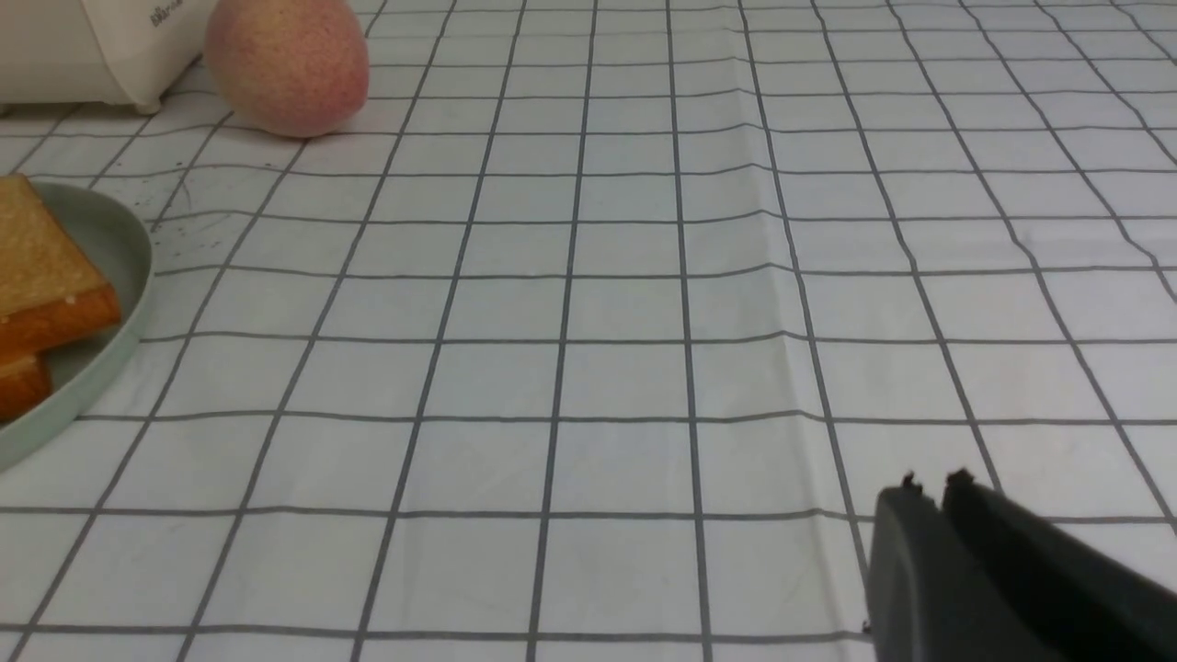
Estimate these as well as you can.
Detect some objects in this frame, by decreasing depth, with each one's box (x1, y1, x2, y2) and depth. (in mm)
- pink peach: [204, 0, 369, 138], 388 mm
- green plate: [0, 180, 154, 471], 356 mm
- toasted bread slice: [0, 174, 121, 356], 289 mm
- toasted bread slice: [0, 355, 52, 421], 281 mm

